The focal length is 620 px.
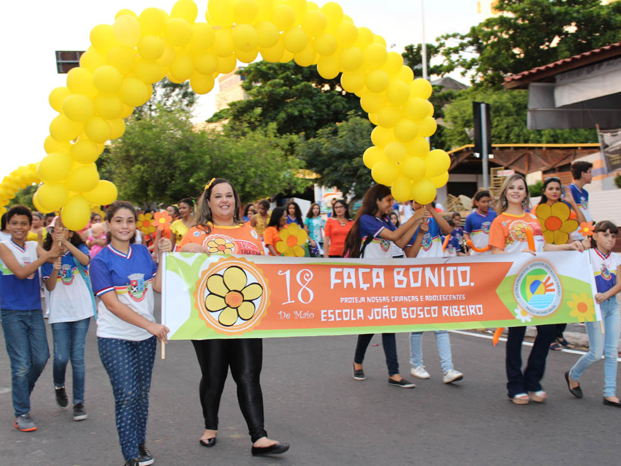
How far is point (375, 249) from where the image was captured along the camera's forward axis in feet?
20.0

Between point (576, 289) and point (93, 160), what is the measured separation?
13.5 feet

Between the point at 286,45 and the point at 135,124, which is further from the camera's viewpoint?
the point at 135,124

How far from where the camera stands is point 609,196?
1312cm

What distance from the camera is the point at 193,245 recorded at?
174 inches

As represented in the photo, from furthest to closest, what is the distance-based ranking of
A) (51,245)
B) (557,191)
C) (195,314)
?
(557,191)
(51,245)
(195,314)

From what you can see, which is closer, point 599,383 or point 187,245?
point 187,245

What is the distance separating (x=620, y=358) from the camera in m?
6.96

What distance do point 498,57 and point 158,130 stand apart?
2080 centimetres

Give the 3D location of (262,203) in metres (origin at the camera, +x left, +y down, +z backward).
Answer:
(0.99, -0.60, -12.86)

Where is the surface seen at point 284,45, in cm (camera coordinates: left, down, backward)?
(22, -155, -516)

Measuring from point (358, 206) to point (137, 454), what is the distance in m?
18.3

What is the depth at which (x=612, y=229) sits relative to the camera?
17.7ft

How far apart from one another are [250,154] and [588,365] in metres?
16.5

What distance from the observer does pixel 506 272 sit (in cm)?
531

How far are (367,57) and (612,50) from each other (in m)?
6.28

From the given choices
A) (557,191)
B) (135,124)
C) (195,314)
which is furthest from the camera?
(135,124)

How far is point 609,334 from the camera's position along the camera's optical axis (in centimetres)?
534

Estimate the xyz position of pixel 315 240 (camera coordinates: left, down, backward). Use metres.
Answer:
(-0.12, 0.17, -14.41)

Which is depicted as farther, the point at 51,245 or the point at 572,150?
the point at 572,150

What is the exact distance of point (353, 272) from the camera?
506 centimetres

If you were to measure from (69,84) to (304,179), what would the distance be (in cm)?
1795

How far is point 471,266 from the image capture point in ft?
17.4
